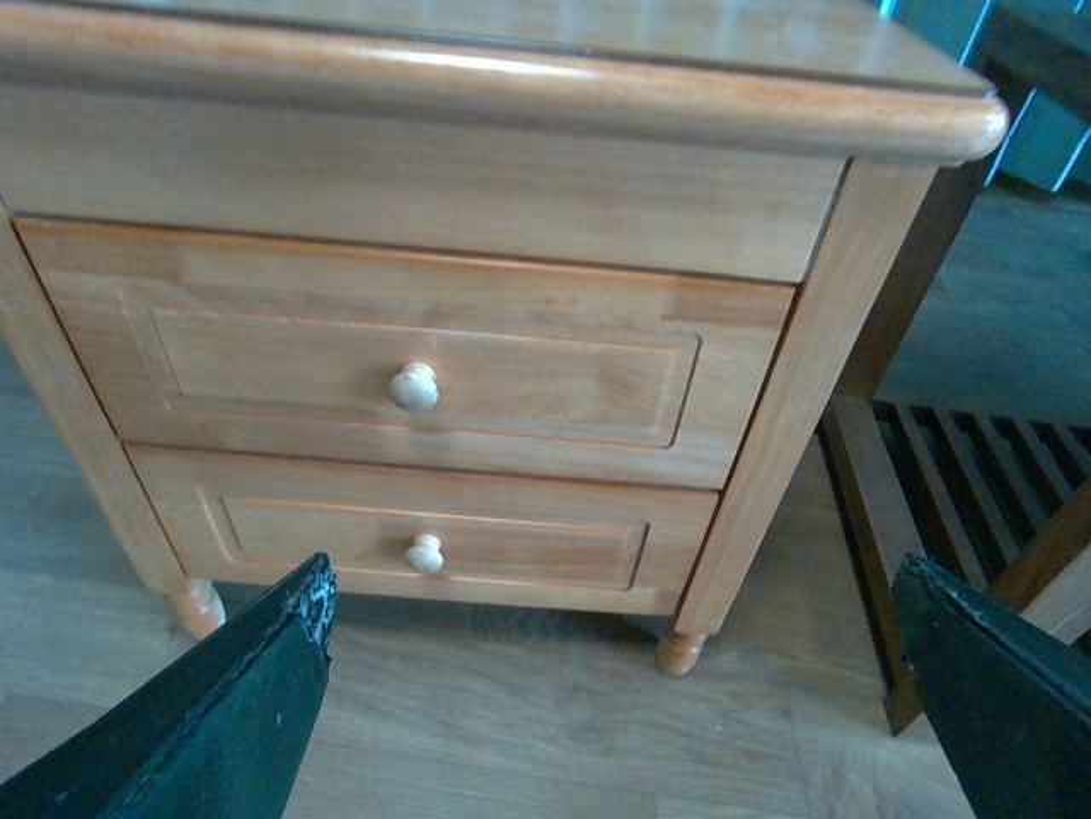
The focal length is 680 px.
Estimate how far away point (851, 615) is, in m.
0.665
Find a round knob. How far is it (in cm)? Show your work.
Position in the image: (415, 391)
Opposite edges: (389, 387), (437, 387)
Apparent size = 437 - 389 = 48 px
Physical size: about 2.4 cm
Distance from the camera = focal length * physical size / apparent size = 680 * 2.4 / 48 = 34.0 cm
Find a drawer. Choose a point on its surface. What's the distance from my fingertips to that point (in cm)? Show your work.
Where the fingertips would meet: pixel (599, 570), depth: about 10.0 cm
Drawer: pixel (558, 545), depth: about 46.5 cm
Ahead = object depth - fingertip depth = 46.5 - 10.0 = 36.5 cm
Right of the fingertips: about 0.0 cm
Down from the fingertips: about 6.4 cm
Total distance = sqrt(ahead^2 + right^2 + down^2) = sqrt(36.5^2 + 0.0^2 + 6.4^2) = 37.1 cm
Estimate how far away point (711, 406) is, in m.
0.371
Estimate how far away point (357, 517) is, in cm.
45.1
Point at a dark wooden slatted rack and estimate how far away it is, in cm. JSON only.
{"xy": [957, 487], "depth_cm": 73.7}
